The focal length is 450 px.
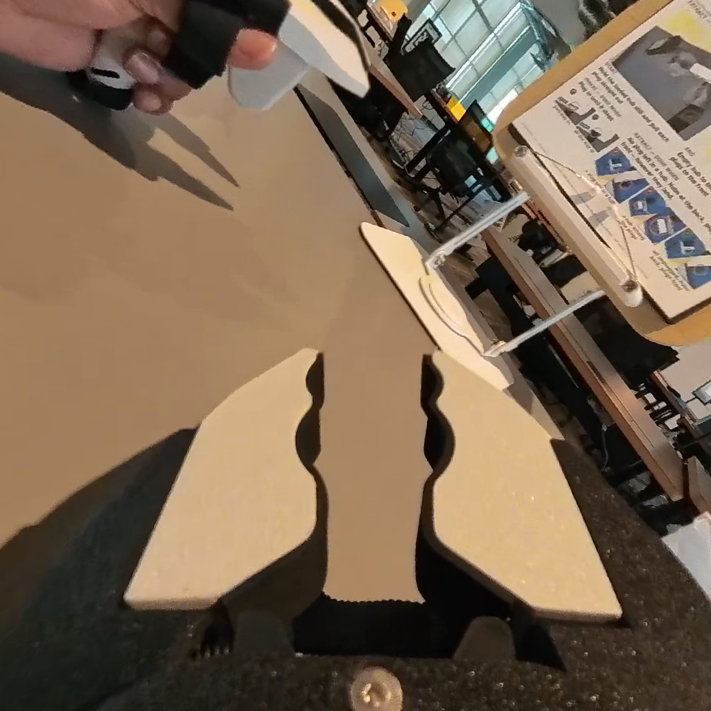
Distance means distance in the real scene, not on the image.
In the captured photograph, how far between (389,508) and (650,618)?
7.36 inches

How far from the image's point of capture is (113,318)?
0.191 m

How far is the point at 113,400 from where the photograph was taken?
0.556 feet

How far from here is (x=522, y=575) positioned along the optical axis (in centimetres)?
6.4

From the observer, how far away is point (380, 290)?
0.418 meters

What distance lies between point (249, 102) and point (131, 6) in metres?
0.061

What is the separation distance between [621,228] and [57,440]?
1.573 feet

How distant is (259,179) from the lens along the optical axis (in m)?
0.375

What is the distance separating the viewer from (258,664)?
0.166 feet

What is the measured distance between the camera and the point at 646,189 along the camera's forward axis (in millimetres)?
448

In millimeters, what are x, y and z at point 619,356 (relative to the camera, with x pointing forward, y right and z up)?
(2564, 1559, -17)

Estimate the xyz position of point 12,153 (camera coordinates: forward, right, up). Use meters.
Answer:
(0.209, -0.150, 0.088)

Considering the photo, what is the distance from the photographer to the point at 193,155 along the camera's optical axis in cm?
32.6

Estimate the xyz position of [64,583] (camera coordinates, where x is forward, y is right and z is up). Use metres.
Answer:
(0.064, -0.041, -0.033)

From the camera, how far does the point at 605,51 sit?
19.43 inches
